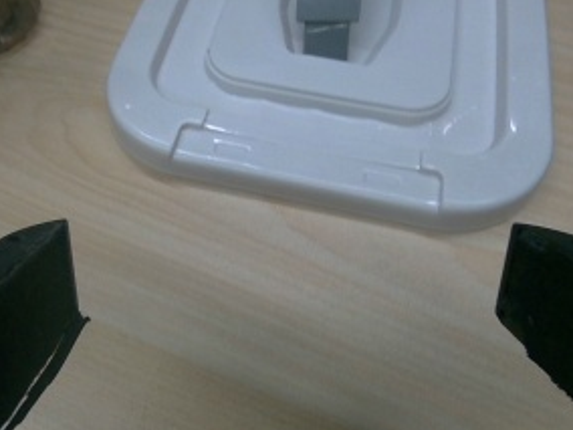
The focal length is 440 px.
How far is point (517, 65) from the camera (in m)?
0.169
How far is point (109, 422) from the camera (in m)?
0.125
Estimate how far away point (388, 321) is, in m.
0.137
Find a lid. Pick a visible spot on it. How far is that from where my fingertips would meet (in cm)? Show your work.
Where the fingertips would meet: pixel (279, 239), depth ≈ 11.2 cm
Lid: pixel (344, 105), depth ≈ 16.5 cm
Forward = object depth − fingertip depth = 16.5 − 11.2 = 5.3 cm
Right of the fingertips ≈ 2.9 cm
Down from the fingertips ≈ -4.6 cm
Distance = √(forward² + right² + down²) = √(5.3² + 2.9² + (-4.6)²) = 7.6 cm
